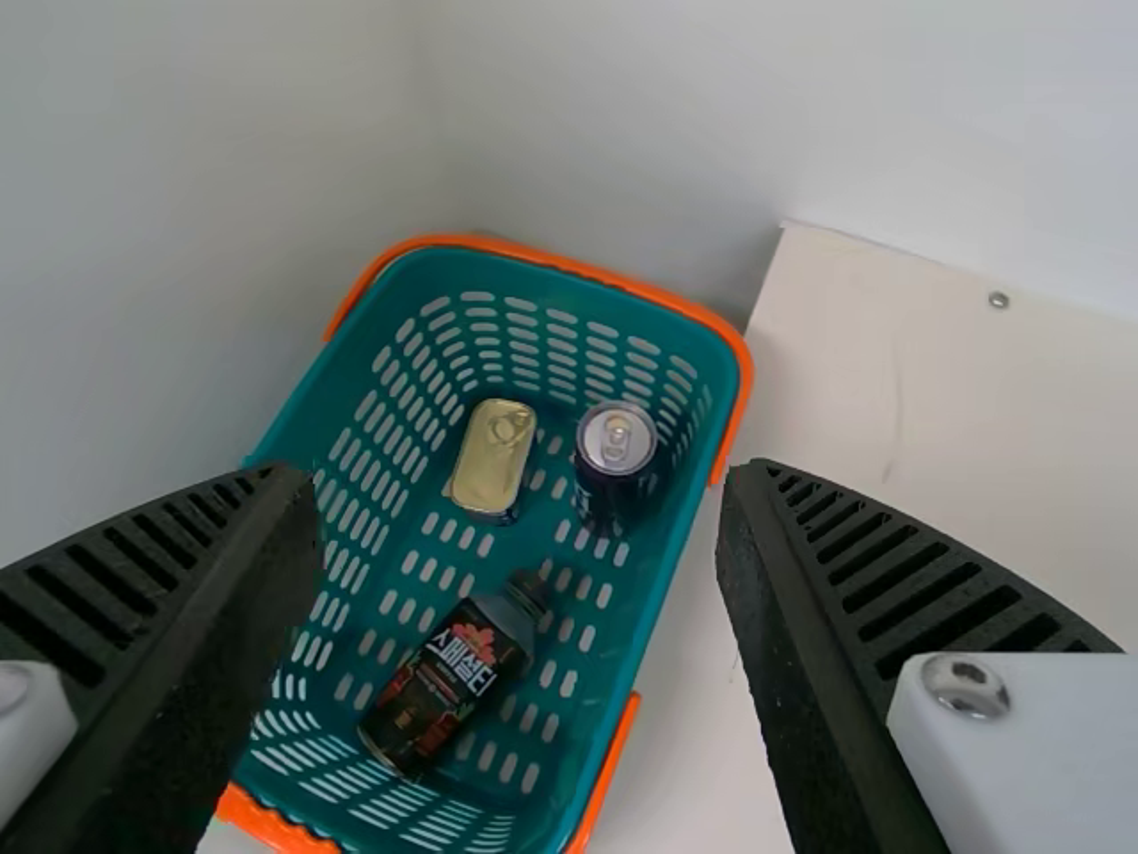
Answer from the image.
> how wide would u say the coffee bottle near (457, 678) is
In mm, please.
Somewhere near 60 mm.
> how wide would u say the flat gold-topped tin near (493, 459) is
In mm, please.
Somewhere near 56 mm.
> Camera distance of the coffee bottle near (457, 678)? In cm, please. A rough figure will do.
I'd estimate 48 cm.
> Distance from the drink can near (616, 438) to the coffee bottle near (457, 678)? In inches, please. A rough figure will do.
They're about 8 in apart.
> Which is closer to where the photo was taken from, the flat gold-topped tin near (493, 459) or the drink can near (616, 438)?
The drink can, by the look of it.
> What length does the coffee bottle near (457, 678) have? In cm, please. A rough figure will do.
Probably 15 cm.
